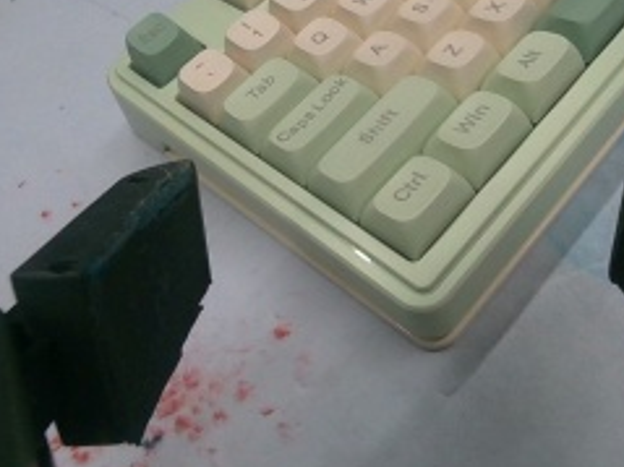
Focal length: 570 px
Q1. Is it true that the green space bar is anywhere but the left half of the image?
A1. yes

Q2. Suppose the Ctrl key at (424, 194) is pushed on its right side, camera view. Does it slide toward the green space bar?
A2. no

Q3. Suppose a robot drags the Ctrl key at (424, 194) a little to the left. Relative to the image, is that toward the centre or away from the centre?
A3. toward the centre

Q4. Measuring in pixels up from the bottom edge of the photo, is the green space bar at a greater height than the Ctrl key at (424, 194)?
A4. yes

